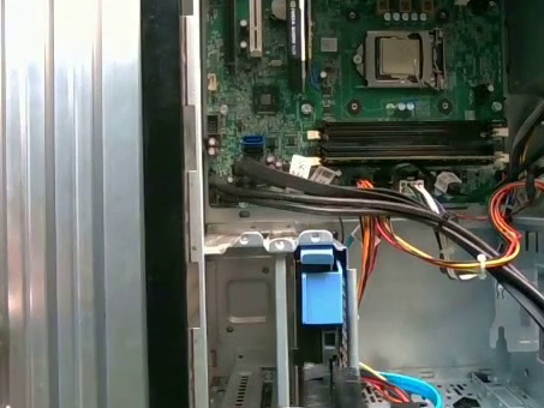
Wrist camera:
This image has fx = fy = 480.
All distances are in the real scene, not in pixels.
[INFO] d(the point at (x=515, y=370), the point at (x=193, y=305)): 28.6 cm
[INFO] distance camera to the point at (x=113, y=168): 40.4 cm
[INFO] farther from viewpoint the point at (x=358, y=30) vs the point at (x=193, y=305): the point at (x=358, y=30)
[INFO] depth of the point at (x=503, y=156): 35.9 cm
[INFO] distance between the point at (x=542, y=88) and the point at (x=109, y=6): 36.2 cm
[INFO] est. distance the point at (x=113, y=168) to the point at (x=358, y=30): 23.2 cm
[INFO] measured depth of the point at (x=515, y=370): 37.0 cm
